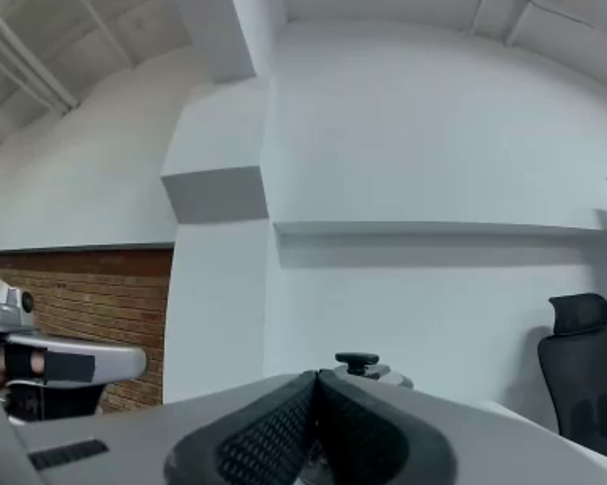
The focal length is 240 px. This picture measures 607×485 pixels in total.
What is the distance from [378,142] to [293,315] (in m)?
0.811

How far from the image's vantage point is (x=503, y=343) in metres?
0.774

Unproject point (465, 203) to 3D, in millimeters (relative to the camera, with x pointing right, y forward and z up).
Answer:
(642, 826, 165)

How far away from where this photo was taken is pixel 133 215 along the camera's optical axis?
3.430ft

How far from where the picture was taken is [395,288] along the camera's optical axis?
91.6cm

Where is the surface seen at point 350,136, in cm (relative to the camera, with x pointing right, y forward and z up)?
(19.7, 98.0, 46.3)

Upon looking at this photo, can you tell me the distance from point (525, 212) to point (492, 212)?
18.3cm

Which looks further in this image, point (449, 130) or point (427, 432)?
point (449, 130)

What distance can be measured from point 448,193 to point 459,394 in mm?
827

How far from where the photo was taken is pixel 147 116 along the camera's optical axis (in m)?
1.269

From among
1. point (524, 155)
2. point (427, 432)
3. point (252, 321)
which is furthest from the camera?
point (524, 155)

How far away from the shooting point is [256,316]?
776mm

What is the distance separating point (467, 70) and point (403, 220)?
1139 mm

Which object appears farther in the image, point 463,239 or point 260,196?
point 463,239

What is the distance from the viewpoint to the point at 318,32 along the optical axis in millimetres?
1280

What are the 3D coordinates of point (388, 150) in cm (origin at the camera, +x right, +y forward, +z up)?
(35.2, 93.7, 39.1)

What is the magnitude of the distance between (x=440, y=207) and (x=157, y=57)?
2.313 m

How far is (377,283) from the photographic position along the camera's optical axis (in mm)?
933

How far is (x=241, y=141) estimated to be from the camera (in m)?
0.822

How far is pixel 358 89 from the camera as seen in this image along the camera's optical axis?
106.8 cm

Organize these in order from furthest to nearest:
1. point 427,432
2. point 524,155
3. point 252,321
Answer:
point 524,155 > point 252,321 > point 427,432

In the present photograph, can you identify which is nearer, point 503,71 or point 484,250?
point 484,250

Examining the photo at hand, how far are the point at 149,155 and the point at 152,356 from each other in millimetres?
1024
